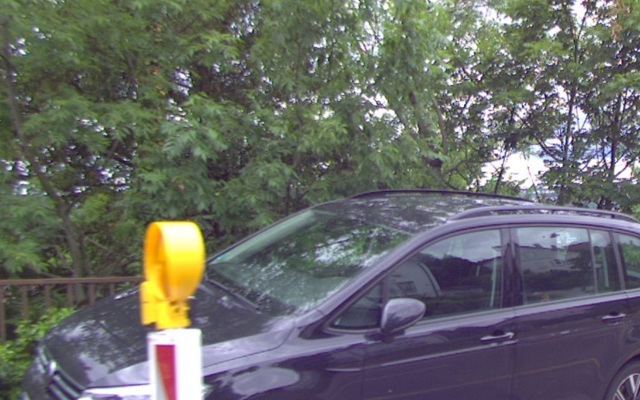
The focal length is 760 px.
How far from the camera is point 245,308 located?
393cm

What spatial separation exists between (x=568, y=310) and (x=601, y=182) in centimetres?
543

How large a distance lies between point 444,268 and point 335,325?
1.75m

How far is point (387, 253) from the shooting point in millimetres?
4054

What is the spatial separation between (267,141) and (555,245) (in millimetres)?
2905

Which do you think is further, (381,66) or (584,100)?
(584,100)

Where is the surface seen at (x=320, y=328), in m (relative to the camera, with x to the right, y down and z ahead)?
(0.01, 0.61, 3.76)

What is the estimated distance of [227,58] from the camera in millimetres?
6040

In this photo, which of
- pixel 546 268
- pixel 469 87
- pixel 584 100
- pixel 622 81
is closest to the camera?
pixel 546 268

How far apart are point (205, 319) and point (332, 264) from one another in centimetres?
183

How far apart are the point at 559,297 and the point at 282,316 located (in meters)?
1.83

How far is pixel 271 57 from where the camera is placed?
21.3 feet

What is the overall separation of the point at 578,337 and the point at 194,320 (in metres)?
2.37

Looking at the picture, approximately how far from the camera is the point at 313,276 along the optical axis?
18.2 feet

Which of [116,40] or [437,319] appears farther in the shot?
[116,40]

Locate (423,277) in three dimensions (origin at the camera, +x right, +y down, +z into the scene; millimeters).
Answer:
(757, 541, 5459)

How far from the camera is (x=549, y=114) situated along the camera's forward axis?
490 inches

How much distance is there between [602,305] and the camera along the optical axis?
4718mm

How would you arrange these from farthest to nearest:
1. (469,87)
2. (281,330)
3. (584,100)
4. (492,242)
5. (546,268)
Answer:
(469,87) → (584,100) → (546,268) → (492,242) → (281,330)

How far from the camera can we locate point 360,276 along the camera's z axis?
3.93 m

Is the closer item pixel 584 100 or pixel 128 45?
pixel 128 45

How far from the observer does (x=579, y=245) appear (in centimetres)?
504

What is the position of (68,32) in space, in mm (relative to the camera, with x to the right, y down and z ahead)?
(-1799, -1175, 6053)
